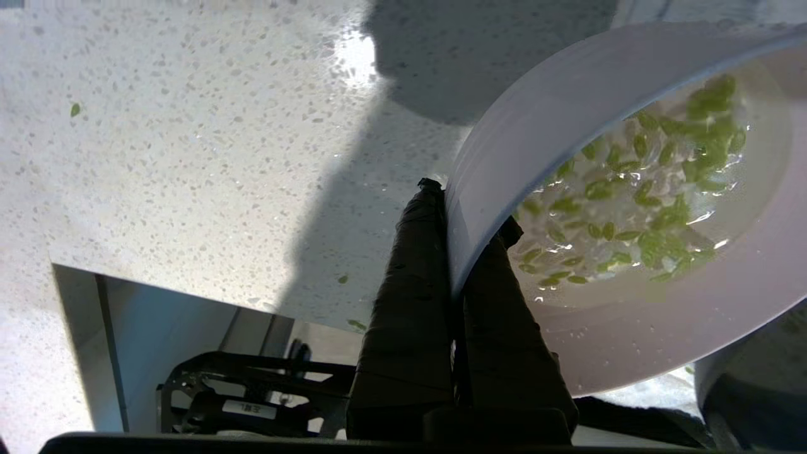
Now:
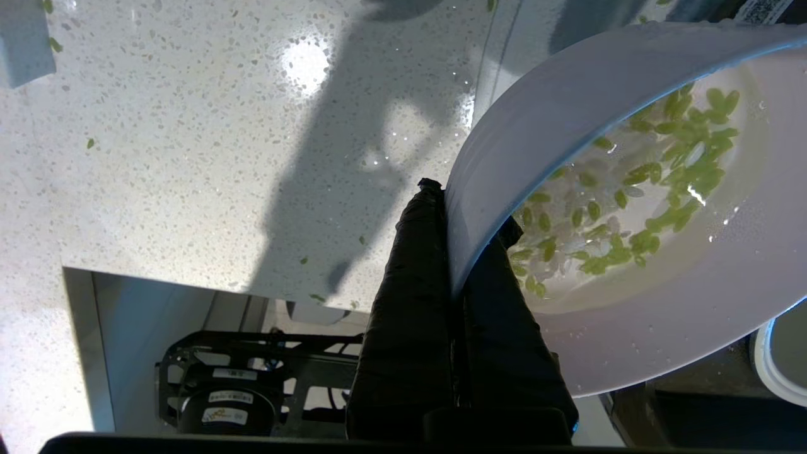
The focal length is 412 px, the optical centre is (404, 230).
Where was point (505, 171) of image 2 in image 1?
on the gripper
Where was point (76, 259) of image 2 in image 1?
[67, 256]
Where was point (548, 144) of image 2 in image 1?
on the gripper
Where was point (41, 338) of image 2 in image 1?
[33, 342]
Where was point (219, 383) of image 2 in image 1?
[229, 420]
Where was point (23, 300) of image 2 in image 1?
[10, 298]
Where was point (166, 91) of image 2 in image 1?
[171, 42]
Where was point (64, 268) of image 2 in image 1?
[54, 266]
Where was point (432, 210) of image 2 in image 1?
on the gripper
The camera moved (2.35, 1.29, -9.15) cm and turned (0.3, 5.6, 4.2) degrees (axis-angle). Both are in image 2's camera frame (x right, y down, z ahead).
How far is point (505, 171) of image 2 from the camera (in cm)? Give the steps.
In image 1: it moves with the camera, so can't triangulate
Depth by eye ≈ 9.5 cm
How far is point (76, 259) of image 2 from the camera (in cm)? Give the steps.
In image 1: (67, 256)
Lens distortion: small
With the camera's turn undone = (67, 256) rotated by (-0.3, -5.6, -4.2) degrees = (-3, 289)
Parallax in x = -3 - 76 = -79 px
Pixels from centre = -3 - 404 = -407 px
Depth = (focal length × move right - pixels from centre × move ahead) / parallax = (412 × 2.35 - (-407) × (-9.15)) / (-79) = (968.2 - 3724.05) / (-79) = -2755.85 / (-79) = 34.9 cm
